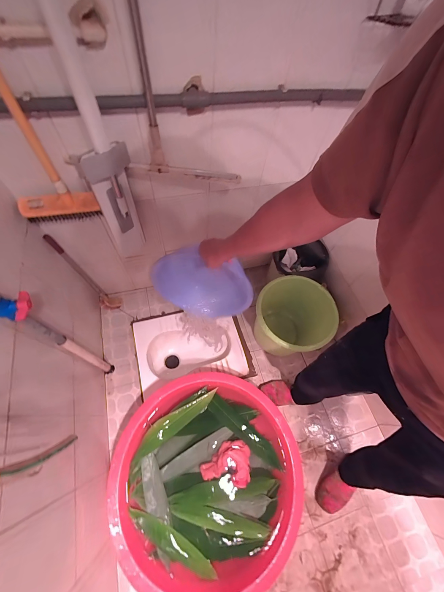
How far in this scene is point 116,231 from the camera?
868 mm

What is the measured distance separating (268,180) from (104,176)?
56.8 cm

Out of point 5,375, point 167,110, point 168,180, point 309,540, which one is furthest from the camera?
point 309,540

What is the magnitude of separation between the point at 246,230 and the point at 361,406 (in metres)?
1.15

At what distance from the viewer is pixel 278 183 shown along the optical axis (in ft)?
2.94

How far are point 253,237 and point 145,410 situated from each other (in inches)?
32.14

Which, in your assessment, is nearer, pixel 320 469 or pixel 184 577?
pixel 184 577

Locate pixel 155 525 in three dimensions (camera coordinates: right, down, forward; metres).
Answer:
(-0.228, 0.793, 0.809)

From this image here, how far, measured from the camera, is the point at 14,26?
0.39m

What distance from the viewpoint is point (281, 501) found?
2.889ft

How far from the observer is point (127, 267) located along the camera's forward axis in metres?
1.08

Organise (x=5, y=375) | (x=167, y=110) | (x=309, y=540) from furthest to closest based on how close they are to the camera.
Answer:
(x=309, y=540) → (x=167, y=110) → (x=5, y=375)

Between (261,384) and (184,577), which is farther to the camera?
(261,384)

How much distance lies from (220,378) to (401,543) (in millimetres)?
937

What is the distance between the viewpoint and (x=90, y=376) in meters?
0.93

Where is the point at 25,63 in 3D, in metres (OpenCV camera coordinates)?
(-0.375, -0.442, 0.447)

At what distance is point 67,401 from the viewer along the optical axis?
29.10 inches

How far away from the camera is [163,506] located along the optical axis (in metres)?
0.83

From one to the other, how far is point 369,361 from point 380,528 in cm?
93.0

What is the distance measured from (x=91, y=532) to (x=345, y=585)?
929 millimetres

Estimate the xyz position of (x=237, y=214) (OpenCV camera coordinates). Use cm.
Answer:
(6.6, -34.9, 100.3)

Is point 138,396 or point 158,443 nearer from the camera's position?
point 158,443

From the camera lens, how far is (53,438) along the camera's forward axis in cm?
62.4
